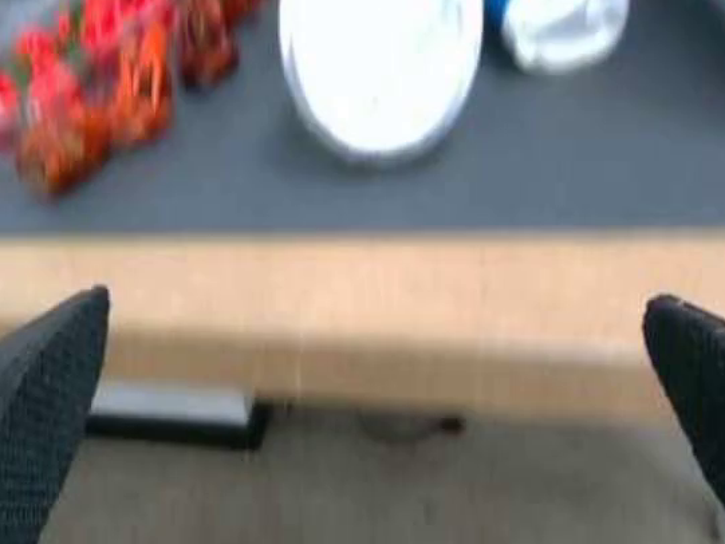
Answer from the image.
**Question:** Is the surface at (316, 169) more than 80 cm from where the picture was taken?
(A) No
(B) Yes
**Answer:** A

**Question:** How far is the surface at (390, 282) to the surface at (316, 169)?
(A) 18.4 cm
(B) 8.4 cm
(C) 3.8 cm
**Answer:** B

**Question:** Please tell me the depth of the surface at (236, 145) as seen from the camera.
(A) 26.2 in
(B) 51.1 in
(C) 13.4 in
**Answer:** C

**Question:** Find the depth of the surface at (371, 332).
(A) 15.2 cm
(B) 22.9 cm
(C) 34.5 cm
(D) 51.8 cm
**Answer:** B

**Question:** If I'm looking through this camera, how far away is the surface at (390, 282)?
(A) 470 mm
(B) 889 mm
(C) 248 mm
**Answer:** C

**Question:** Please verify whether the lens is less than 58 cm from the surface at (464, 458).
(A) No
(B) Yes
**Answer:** A

